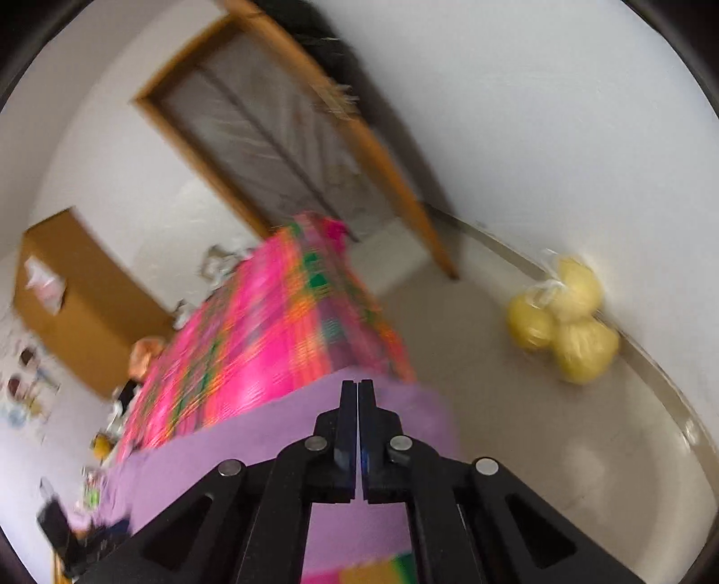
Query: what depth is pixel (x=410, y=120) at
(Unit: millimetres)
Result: About 936 mm.
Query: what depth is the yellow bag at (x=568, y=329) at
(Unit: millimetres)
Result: About 543 mm.
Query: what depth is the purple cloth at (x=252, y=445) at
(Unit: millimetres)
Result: About 163 mm.
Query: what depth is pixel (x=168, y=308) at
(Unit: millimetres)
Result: About 1795 mm.
